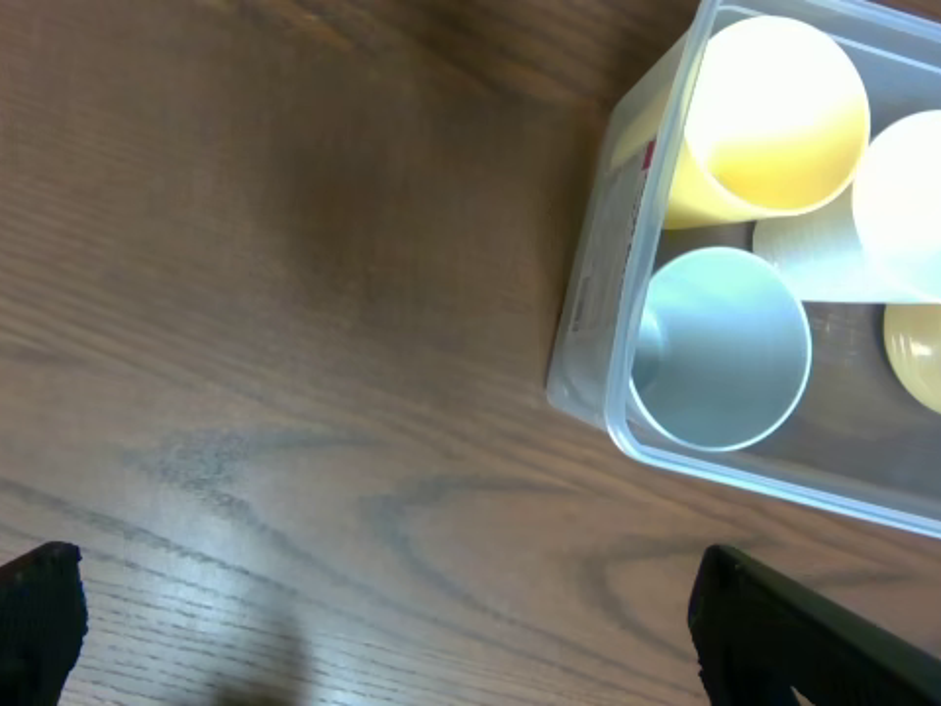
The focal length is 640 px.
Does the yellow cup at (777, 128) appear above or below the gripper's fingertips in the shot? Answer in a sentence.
In the shot, the yellow cup at (777, 128) is above the gripper's fingertips.

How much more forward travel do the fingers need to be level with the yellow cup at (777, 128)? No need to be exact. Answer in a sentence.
In the gripper's forward direction, the gap from the tips to the yellow cup at (777, 128) measures 210 mm.

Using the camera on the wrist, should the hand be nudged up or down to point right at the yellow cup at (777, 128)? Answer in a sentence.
From the wrist cam's viewpoint, getting the tool on the yellow cup at (777, 128) means going up.

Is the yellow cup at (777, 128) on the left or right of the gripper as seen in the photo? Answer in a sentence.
Measured against the claw, the yellow cup at (777, 128) lies right.

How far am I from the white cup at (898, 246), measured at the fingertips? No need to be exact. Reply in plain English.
Straight-line range from the fingertips to the white cup at (898, 246): 266 mm.

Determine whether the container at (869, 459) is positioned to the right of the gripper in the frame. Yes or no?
Yes.

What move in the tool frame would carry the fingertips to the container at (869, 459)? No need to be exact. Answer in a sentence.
The TCP reaches the container at (869, 459) after a tool-frame translation of 263 mm right, 128 mm down and 209 mm forward.

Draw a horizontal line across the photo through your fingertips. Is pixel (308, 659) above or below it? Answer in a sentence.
In the photo, pixel (308, 659) is below the fingertips.

